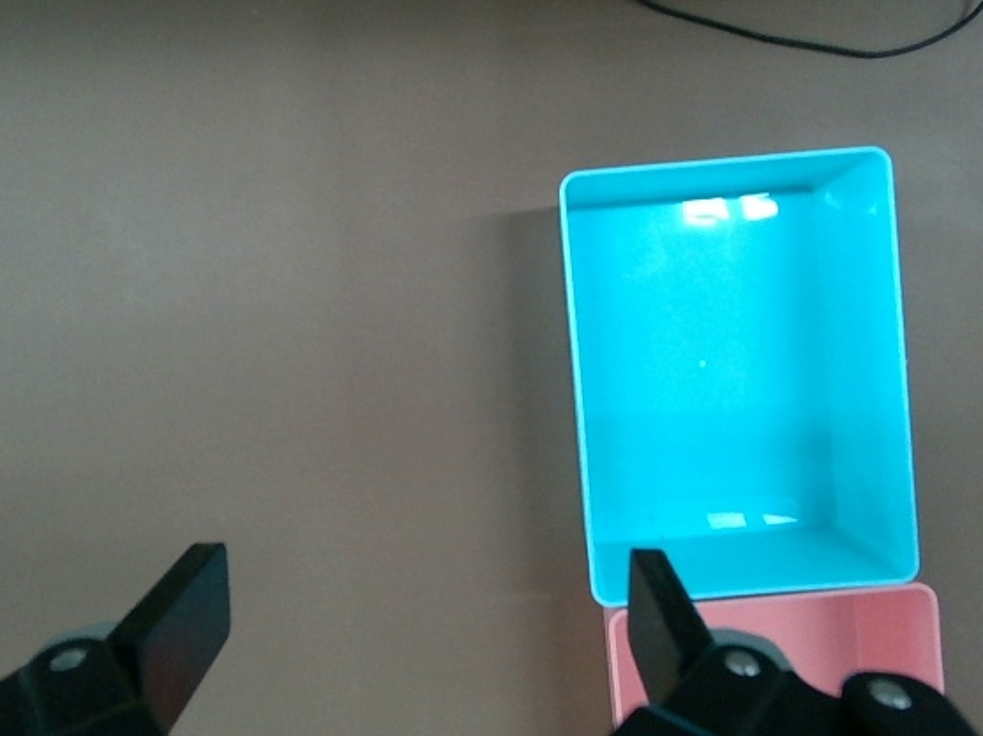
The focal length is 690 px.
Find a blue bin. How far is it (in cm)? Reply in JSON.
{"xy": [740, 355], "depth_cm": 59.0}
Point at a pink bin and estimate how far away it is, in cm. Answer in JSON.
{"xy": [833, 634], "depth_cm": 58.1}
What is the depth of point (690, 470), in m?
0.59
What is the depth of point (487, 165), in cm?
59.3
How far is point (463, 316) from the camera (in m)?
0.59
